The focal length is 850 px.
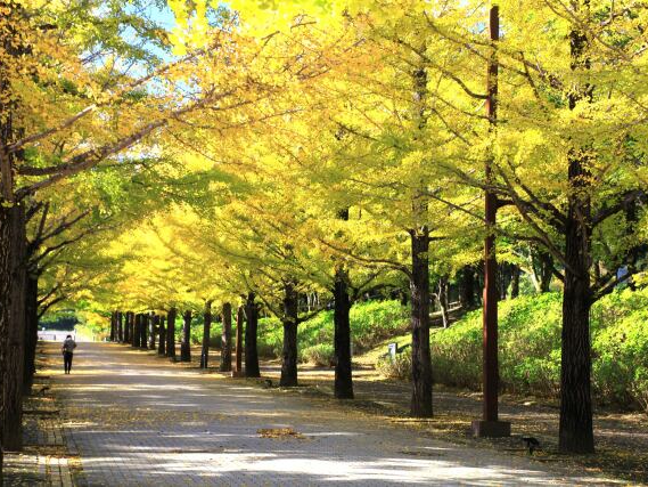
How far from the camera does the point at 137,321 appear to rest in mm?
71825

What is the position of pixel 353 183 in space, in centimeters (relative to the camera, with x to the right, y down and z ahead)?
(50, -103, 1441)

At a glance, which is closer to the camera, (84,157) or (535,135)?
(84,157)

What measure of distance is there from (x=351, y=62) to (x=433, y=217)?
26.1ft

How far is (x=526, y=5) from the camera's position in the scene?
11.0 m

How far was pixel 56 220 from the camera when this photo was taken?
17587 mm

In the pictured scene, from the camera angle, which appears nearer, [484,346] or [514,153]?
[514,153]

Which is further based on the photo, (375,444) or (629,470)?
(375,444)

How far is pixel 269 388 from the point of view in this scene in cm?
2738

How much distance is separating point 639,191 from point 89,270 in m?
20.5

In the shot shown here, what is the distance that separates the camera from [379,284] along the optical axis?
23292 mm

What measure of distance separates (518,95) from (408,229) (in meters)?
5.18

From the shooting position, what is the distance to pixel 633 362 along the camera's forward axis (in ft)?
61.8

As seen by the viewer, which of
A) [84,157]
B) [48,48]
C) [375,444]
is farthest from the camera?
[375,444]

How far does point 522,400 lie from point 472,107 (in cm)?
1010

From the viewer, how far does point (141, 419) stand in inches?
667

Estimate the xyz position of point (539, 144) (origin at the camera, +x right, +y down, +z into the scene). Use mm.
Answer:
(2814, -1296, 11115)

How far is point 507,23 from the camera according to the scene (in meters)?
13.0

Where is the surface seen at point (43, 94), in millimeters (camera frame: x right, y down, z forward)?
(-2614, -1392, 7859)

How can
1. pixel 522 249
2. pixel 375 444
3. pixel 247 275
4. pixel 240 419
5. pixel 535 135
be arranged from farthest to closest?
pixel 522 249
pixel 247 275
pixel 240 419
pixel 375 444
pixel 535 135

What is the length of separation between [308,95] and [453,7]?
8.42 metres

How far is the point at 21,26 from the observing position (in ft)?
22.6

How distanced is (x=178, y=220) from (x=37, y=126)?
17809mm
